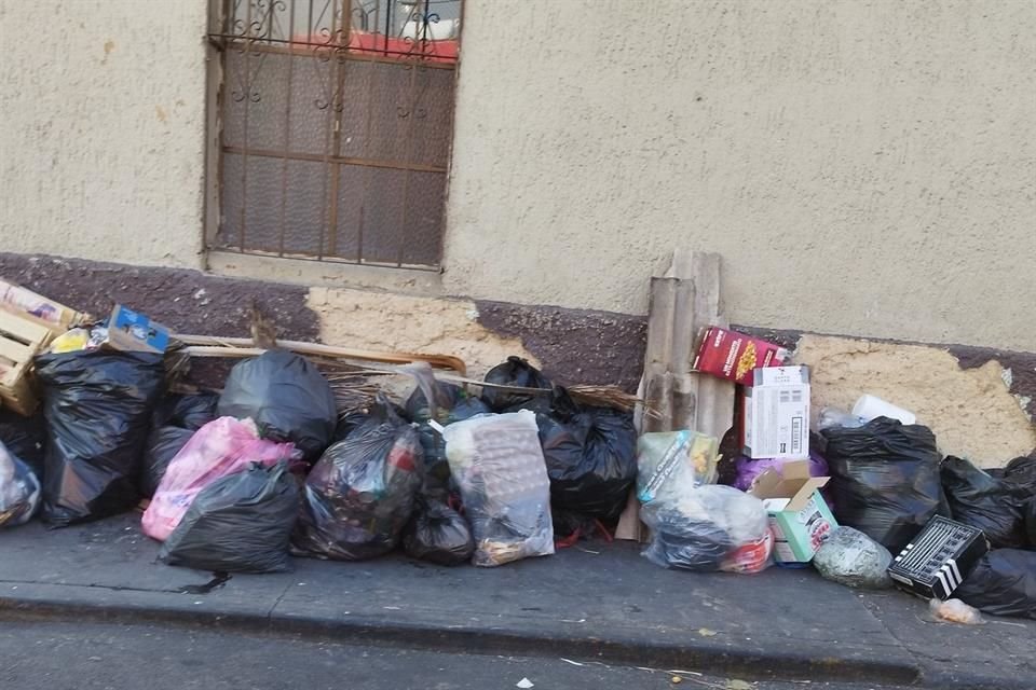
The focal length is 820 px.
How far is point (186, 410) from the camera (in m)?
3.822
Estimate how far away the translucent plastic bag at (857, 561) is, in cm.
349.2
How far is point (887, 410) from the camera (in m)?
4.074
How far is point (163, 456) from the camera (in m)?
3.609
